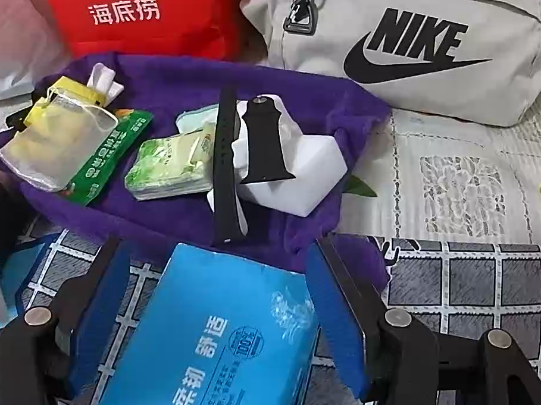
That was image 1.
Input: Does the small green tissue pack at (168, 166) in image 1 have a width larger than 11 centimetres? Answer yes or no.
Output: no
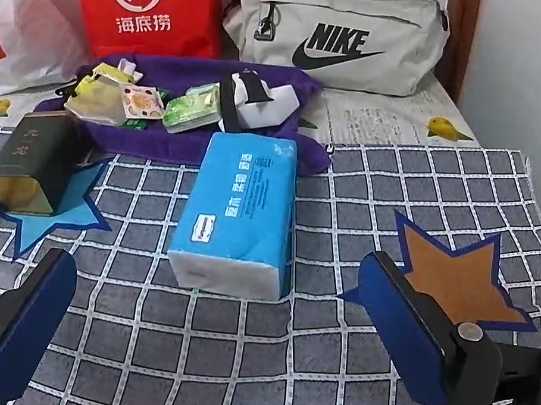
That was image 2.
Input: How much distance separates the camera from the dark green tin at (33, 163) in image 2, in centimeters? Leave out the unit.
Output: 35.6
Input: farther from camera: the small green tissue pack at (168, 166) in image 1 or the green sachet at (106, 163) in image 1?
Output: green sachet
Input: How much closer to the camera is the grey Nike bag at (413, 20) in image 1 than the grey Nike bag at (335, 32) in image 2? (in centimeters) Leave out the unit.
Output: 23.2
